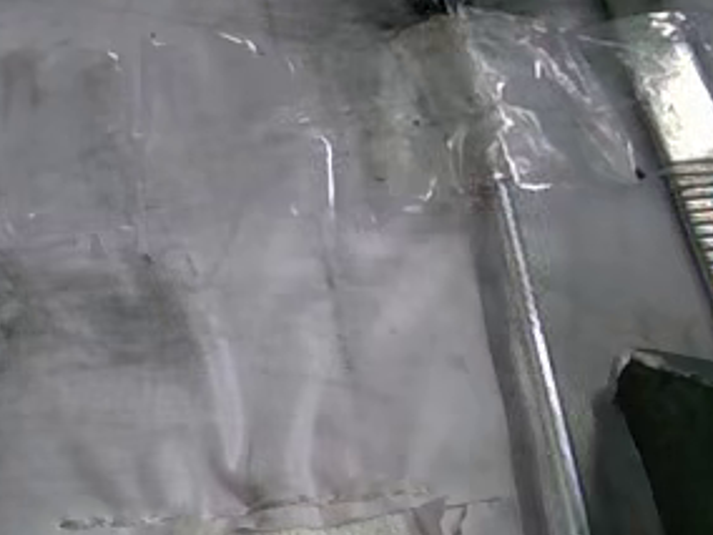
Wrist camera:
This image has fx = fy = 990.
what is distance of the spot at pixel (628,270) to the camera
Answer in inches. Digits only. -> 4.5
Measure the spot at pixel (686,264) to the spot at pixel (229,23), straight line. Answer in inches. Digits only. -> 2.7
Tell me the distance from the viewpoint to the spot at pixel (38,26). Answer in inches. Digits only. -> 5.4
